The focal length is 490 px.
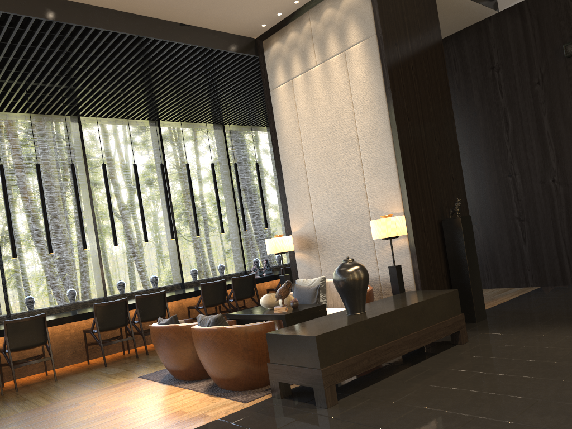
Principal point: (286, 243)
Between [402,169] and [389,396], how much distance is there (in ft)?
9.06

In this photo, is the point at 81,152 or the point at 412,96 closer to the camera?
the point at 412,96

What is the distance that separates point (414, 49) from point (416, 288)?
2.81 m

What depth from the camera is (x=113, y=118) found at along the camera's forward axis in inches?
350

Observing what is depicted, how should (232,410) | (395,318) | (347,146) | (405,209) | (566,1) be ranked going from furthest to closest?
(566,1) → (347,146) → (405,209) → (395,318) → (232,410)

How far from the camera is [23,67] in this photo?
6.29m

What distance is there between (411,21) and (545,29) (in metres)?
2.47

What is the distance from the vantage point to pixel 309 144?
653cm

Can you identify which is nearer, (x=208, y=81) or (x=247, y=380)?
(x=247, y=380)

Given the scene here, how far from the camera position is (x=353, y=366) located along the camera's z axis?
369 centimetres

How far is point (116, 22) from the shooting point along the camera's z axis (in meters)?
5.71

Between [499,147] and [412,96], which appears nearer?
[412,96]

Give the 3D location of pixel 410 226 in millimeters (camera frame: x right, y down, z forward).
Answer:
(1375, -191, 5472)

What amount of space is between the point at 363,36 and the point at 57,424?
5.04 m

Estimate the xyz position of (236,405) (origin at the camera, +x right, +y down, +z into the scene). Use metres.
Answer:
(-0.39, 1.28, 3.91)

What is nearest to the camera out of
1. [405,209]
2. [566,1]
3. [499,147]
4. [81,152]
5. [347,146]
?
[405,209]

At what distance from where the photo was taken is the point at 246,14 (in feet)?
20.7

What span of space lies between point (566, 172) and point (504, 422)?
539cm

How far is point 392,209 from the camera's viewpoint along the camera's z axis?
5637mm

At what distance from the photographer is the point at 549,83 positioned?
23.0 feet

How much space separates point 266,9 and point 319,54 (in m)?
0.89

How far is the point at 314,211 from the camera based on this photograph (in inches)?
259

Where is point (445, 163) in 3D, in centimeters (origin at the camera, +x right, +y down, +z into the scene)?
(194, -97, 603)
